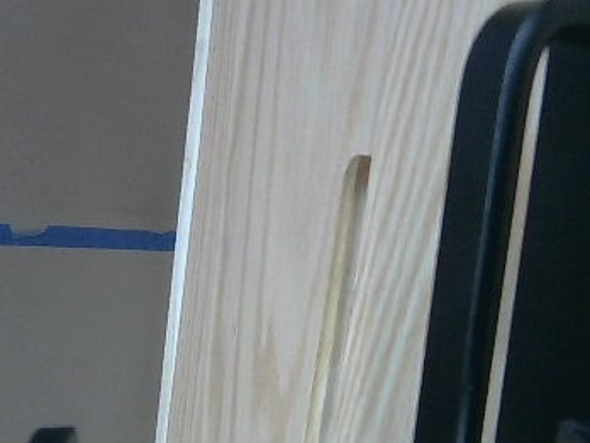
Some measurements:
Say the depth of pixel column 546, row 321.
0.171 m
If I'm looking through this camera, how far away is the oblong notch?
0.260 m
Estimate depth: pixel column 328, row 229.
0.264 m
